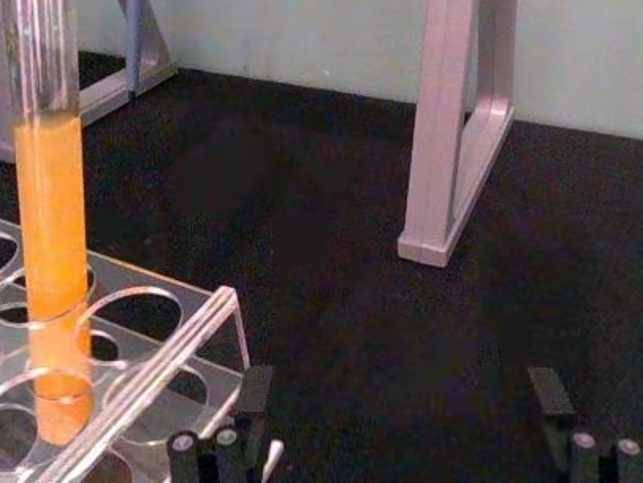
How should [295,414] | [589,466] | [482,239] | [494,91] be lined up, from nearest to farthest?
[589,466], [295,414], [482,239], [494,91]

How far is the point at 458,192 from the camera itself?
333 millimetres

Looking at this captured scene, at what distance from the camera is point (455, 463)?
225 millimetres

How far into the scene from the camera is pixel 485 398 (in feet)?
0.805

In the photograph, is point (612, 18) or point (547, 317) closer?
point (547, 317)

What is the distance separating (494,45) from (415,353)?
0.681 ft

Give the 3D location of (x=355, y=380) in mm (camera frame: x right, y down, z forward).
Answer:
(14, 56, 258)

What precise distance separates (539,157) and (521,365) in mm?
174

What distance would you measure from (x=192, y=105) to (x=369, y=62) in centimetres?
13.8

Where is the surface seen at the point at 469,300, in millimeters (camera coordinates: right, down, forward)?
(69, 27, 288)

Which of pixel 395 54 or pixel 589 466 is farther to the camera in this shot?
pixel 395 54

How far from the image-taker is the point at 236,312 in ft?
0.639

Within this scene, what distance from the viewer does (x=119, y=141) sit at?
0.430m

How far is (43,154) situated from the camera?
0.192 m

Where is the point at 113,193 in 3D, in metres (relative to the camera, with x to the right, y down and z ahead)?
(-0.123, -0.029, 0.379)

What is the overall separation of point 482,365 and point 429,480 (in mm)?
56

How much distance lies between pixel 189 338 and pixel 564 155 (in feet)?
0.957

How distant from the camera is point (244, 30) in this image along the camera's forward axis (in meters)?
0.492

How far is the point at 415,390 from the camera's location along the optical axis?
252 mm

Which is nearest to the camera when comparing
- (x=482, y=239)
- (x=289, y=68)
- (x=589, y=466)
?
(x=589, y=466)

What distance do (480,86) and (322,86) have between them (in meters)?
0.145

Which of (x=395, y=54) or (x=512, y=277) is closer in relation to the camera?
(x=512, y=277)

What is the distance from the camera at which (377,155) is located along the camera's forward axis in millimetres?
396
